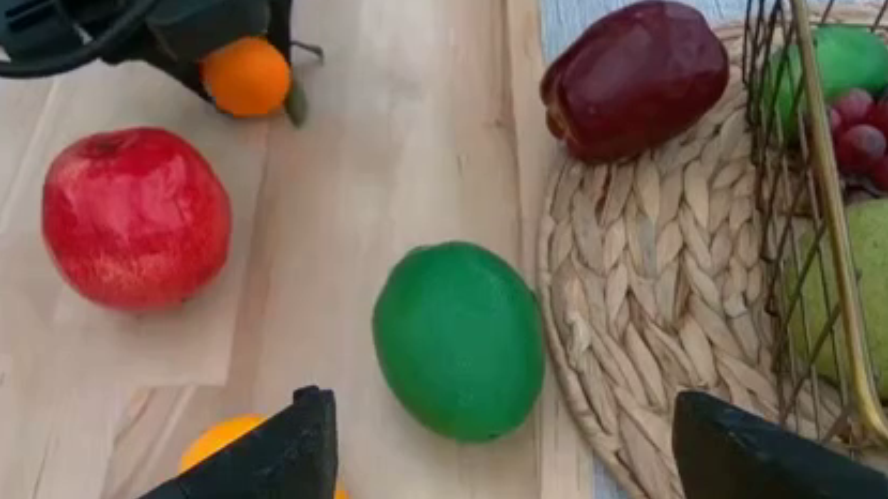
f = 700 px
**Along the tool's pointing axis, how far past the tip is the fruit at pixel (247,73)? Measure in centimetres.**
approx. 28 cm

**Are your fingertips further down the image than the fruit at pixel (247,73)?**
yes

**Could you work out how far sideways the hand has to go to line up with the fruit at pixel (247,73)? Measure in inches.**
left by 5 in

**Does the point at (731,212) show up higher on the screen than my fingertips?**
yes

